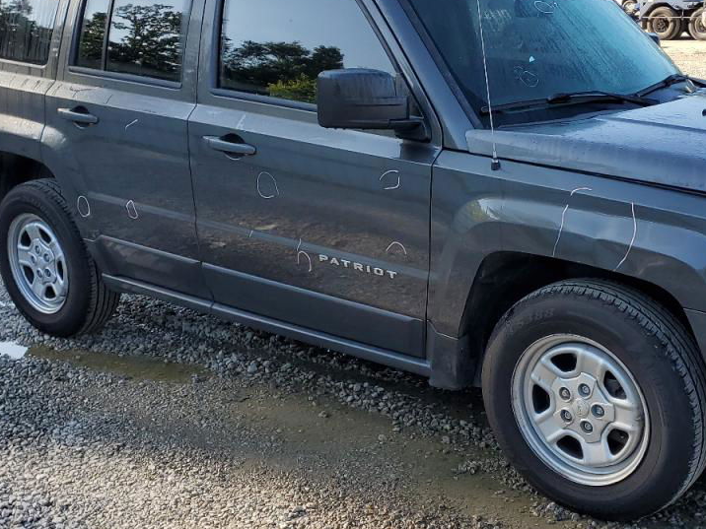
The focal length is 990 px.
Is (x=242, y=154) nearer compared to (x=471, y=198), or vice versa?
(x=471, y=198)

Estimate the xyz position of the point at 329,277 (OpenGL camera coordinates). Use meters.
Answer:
(-0.09, -0.05, -3.96)

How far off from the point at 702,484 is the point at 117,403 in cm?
257

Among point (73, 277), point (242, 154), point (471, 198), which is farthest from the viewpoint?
point (73, 277)

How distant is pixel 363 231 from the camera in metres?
3.79

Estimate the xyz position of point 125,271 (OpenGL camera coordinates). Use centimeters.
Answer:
(-108, -3, -486)

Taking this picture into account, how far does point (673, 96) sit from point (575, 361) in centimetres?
134

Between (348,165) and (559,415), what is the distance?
47.9 inches

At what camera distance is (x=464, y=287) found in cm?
351

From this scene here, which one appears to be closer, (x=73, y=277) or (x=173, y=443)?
(x=173, y=443)

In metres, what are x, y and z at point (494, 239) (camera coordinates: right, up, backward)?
(0.49, 0.08, -3.37)

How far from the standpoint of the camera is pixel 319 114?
11.4 feet

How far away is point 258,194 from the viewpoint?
13.4 feet

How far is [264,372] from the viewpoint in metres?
4.82

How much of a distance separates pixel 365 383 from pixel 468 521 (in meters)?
1.26

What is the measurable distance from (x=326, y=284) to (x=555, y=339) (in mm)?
1064

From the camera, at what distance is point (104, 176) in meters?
4.75

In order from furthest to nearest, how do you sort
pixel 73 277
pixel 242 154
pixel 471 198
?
pixel 73 277 > pixel 242 154 > pixel 471 198

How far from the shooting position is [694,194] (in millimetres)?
2980

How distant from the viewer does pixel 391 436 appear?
4123 millimetres

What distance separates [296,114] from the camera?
3.96m

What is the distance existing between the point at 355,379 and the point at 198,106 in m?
1.44

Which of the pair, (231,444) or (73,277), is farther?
(73,277)
